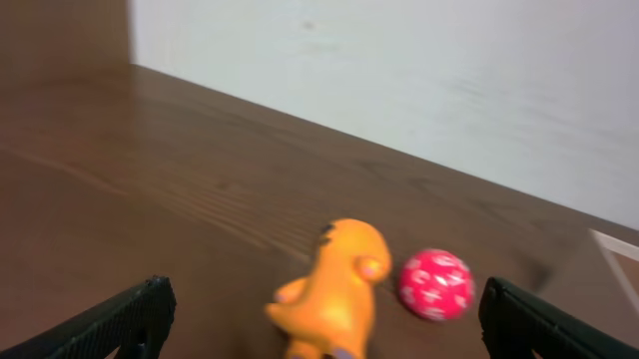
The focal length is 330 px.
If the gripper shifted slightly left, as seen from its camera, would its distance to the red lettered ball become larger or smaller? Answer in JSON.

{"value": "larger"}

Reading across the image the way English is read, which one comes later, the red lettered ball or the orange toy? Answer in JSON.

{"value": "the red lettered ball"}

